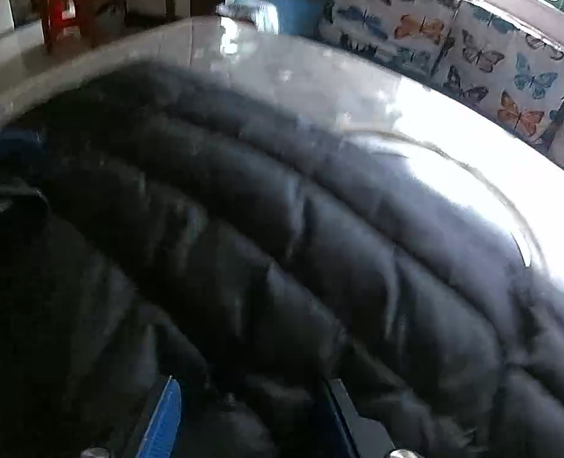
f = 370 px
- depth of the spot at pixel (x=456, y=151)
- ~35.0 centimetres.
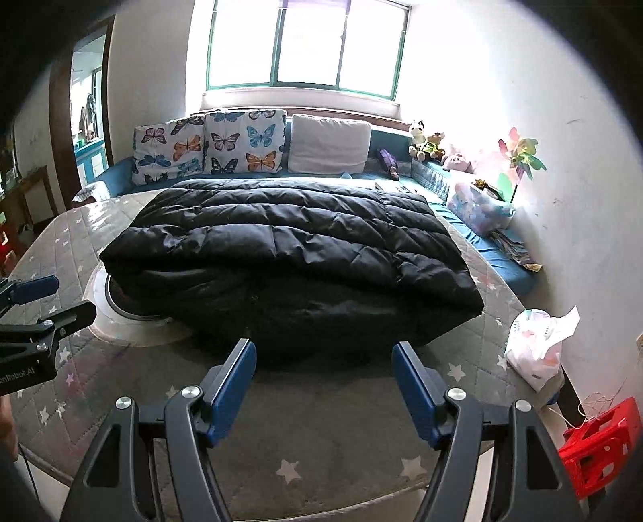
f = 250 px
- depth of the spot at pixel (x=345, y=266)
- ~20.4 centimetres.
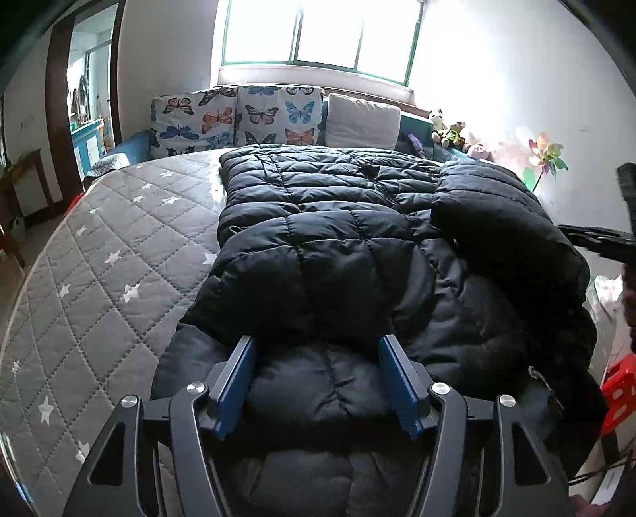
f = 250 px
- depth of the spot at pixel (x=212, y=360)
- ~12.2 centimetres.
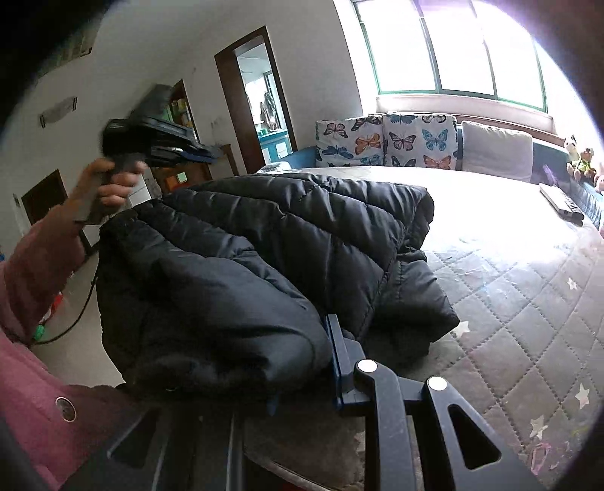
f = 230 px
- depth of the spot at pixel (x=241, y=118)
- ~241.4 centimetres.
